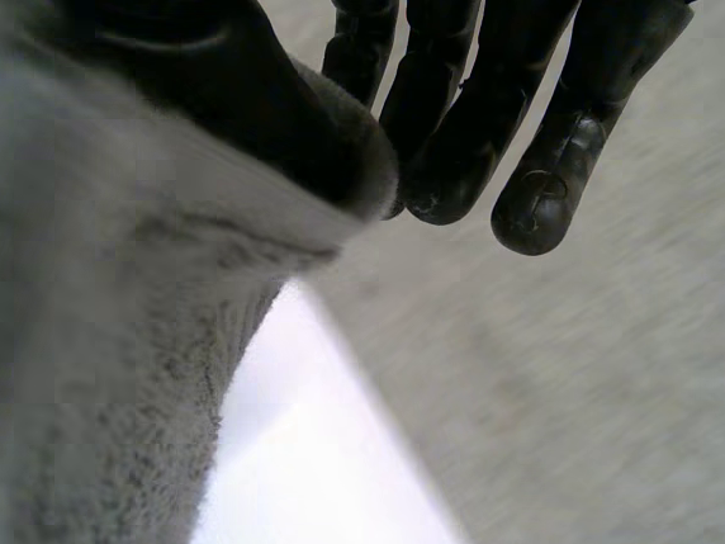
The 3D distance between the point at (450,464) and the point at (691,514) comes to 25.4 cm.
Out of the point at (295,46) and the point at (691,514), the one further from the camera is the point at (295,46).
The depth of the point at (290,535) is 41.6 cm.
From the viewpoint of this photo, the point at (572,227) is 51.9 cm away.
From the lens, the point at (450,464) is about 60.7 cm away.
